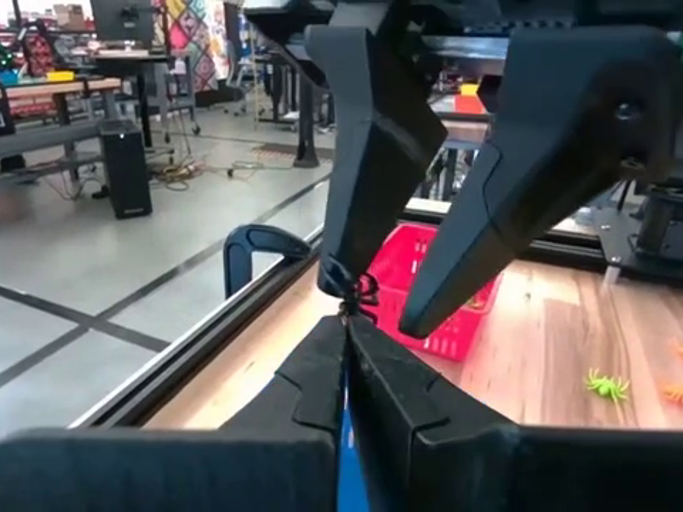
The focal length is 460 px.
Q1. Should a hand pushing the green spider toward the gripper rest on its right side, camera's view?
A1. yes

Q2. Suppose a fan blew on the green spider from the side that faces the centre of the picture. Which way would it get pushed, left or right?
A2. right

